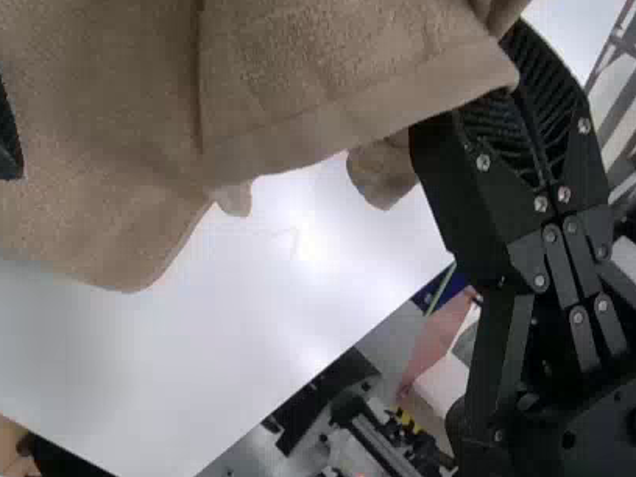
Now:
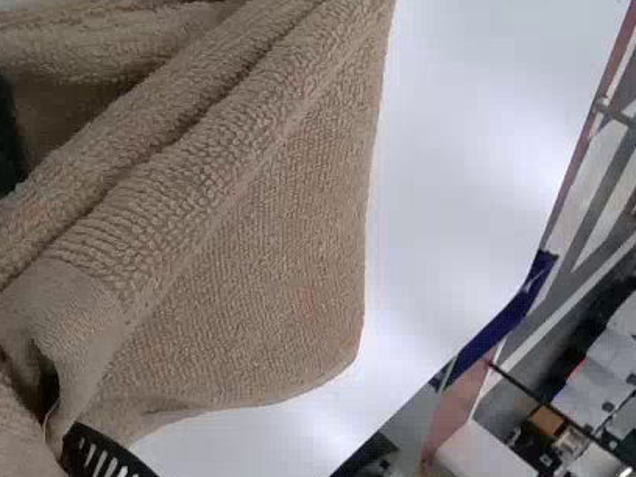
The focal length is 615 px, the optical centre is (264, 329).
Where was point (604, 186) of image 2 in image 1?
[605, 125]
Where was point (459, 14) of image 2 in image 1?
out of view
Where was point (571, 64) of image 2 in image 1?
out of view
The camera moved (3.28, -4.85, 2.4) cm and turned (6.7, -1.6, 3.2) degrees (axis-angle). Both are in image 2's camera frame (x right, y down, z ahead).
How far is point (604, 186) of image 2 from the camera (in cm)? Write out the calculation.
Same point in image 1: (605, 125)
Lens distortion: small
Corrected for the turn = (605, 125) rotated by (-6.7, 1.6, -3.2) degrees = (606, 181)
Disparity in y = 181 - 186 = -5 px, too small to triangulate
Depth ≈ 428.5 cm
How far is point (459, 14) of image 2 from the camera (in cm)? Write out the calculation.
Same point in image 1: out of view, so can't triangulate
Depth ≈ 30.6 cm
